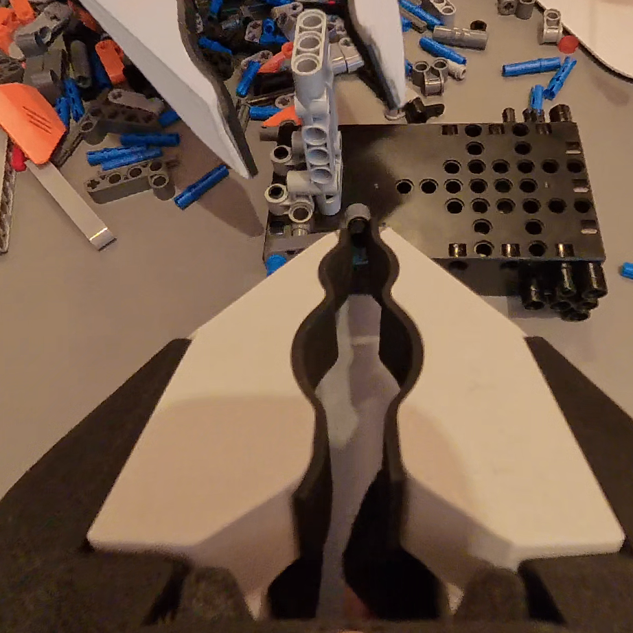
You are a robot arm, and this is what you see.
**Is the light grey holed beam @ [313, 127] further away from the camera than pixel [322, 436]?**
Yes

**Say which is more distant from the camera: pixel [255, 503] or pixel [62, 424].**
pixel [62, 424]

**Depth-wise, which is further back, pixel [487, 184] or pixel [616, 527]?**
pixel [487, 184]

**Pixel [388, 278] and the light grey holed beam @ [313, 127]: distance (cm)? No need to be exact. Number only.**
5

